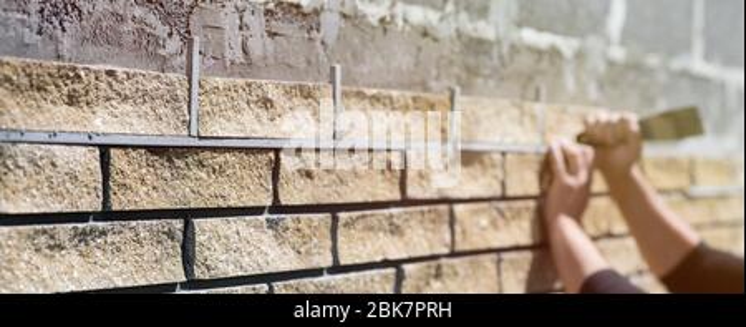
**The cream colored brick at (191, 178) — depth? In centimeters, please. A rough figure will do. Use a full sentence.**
In this image, the depth of the cream colored brick at (191, 178) is roughly 139 cm.

